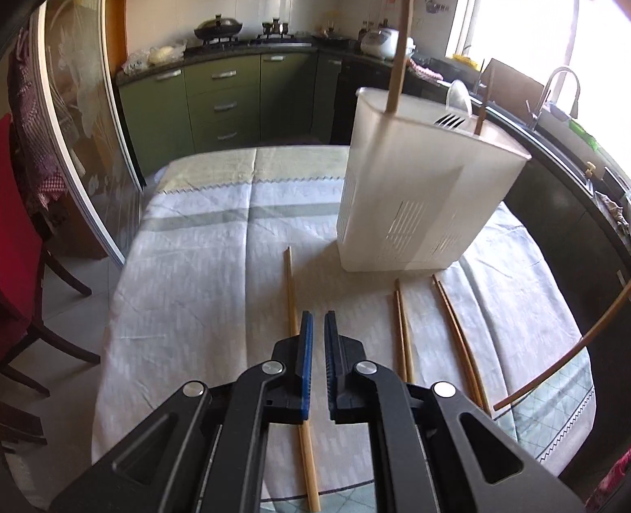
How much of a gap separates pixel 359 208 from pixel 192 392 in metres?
0.155

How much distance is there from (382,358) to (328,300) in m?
0.071

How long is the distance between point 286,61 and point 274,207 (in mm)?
1496

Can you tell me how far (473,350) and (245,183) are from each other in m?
0.335

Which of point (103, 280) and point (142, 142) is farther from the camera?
point (142, 142)

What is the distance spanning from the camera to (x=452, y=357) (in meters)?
0.193

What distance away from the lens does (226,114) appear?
4.371ft

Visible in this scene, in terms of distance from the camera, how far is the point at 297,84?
4.565ft

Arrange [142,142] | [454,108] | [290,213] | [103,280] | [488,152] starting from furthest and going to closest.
1. [142,142]
2. [103,280]
3. [290,213]
4. [454,108]
5. [488,152]

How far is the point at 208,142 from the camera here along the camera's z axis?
142.5 centimetres

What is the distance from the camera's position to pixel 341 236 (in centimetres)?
22.8

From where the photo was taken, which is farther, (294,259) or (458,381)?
(294,259)

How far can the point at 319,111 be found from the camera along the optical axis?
1530 mm

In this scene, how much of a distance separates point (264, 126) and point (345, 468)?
1796 millimetres

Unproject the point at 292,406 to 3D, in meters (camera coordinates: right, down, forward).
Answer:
(-0.007, 0.045, 0.066)

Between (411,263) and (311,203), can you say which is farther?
(311,203)

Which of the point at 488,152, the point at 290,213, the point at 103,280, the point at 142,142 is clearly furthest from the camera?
the point at 142,142

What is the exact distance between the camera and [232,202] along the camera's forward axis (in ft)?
0.960

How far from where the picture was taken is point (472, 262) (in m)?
0.267

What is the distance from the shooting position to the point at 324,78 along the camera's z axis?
131.2cm

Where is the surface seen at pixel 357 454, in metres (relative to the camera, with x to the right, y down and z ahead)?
(0.031, 0.146, 0.141)

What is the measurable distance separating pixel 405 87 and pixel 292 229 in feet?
3.409

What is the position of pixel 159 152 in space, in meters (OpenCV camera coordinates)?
(-0.991, -0.665, 1.274)
